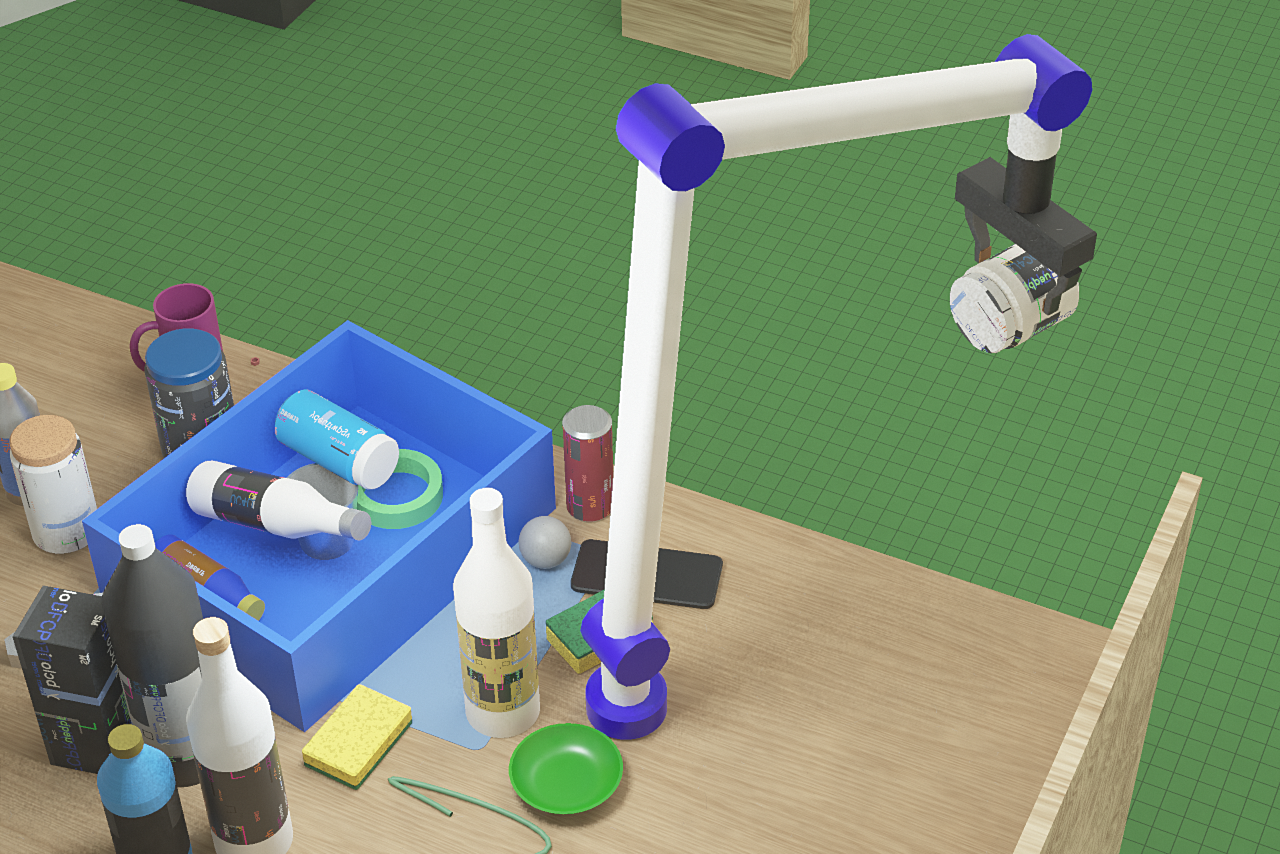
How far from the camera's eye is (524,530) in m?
2.436

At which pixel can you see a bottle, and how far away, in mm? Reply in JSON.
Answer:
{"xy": [269, 503], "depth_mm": 2348}

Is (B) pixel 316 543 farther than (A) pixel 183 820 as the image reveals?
Yes

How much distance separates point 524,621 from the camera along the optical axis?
219.3 cm

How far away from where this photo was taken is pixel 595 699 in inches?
89.82

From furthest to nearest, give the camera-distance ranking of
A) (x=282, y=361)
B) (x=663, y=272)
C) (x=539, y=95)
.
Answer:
(x=539, y=95)
(x=282, y=361)
(x=663, y=272)

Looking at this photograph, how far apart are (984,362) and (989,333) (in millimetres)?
1636

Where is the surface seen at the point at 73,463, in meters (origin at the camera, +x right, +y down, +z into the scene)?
(-0.600, 0.039, 2.411)

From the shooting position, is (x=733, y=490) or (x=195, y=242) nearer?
(x=733, y=490)

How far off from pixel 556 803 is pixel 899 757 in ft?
1.132

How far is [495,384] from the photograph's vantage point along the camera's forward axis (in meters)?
3.809

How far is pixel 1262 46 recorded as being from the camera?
4.518m

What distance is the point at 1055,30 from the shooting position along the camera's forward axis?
456.7 centimetres

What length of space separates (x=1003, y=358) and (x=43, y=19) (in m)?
2.116

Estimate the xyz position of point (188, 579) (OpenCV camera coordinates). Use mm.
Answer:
(-421, 142, 2122)

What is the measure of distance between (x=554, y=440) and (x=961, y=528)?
67.4 centimetres

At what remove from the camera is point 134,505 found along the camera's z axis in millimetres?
2393

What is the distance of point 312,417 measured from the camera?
2.426m
